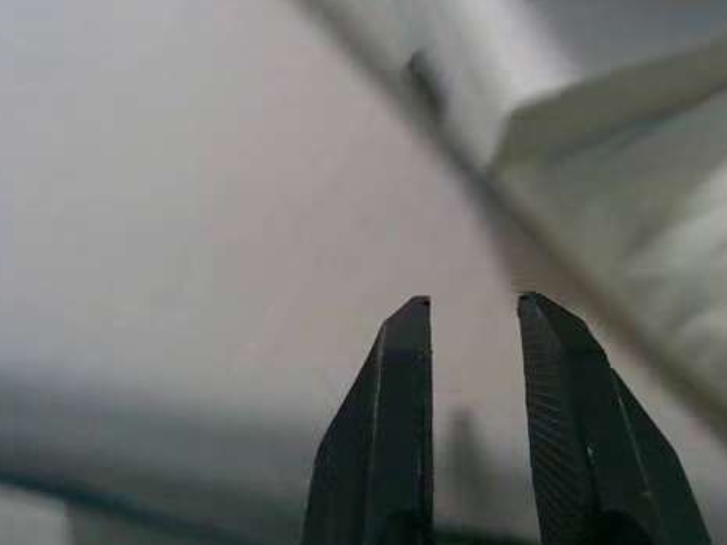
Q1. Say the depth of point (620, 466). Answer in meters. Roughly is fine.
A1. Close to 0.07 m.

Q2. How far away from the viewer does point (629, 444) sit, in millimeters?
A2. About 73 mm from the camera.

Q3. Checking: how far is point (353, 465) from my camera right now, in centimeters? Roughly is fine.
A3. It's roughly 7 cm from the lens.

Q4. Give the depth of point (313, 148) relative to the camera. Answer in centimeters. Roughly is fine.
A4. 17 cm from the camera.

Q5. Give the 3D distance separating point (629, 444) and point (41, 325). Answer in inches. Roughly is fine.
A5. My estimate is 5 in.

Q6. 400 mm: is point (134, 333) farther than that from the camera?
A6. no

